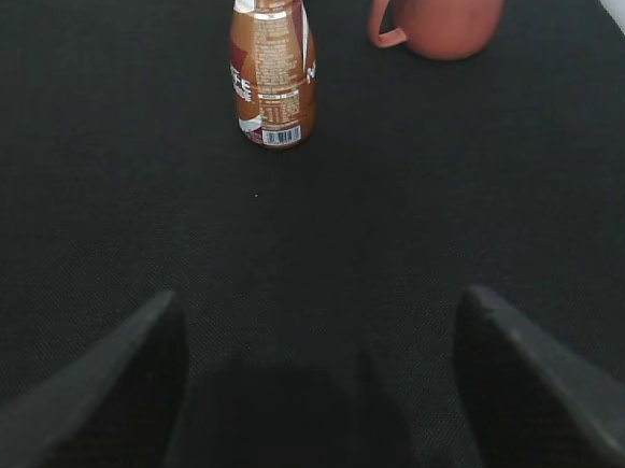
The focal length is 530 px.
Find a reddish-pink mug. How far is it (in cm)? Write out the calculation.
Location: (448, 17)
Endpoints: (369, 20), (498, 20)
Size in the image = 498 − 369 = 129 px
Physical size ≈ 10.2 cm
Distance = focal length × physical size / size in the image = 530 × 10.2 / 129 = 41.9 cm
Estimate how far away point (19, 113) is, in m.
0.386
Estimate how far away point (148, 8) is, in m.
0.465
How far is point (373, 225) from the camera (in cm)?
33.2
